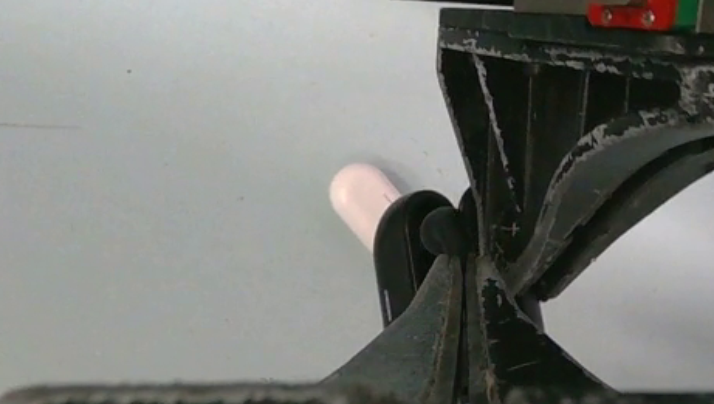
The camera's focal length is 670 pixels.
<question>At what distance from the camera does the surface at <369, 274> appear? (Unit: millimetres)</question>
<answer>The depth of the surface at <369, 274> is 442mm.</answer>
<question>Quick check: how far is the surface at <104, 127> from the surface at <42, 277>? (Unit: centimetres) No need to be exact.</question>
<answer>distance from the surface at <104, 127> to the surface at <42, 277> is roughly 9cm</answer>
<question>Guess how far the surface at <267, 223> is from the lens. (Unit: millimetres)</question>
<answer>Along the camera's viewing axis, the surface at <267, 223> is 430mm out.</answer>
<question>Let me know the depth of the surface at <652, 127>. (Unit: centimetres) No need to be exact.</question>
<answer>The surface at <652, 127> is at a depth of 10cm.</answer>
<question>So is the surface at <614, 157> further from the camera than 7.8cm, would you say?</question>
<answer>yes</answer>
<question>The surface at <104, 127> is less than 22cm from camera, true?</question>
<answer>no</answer>
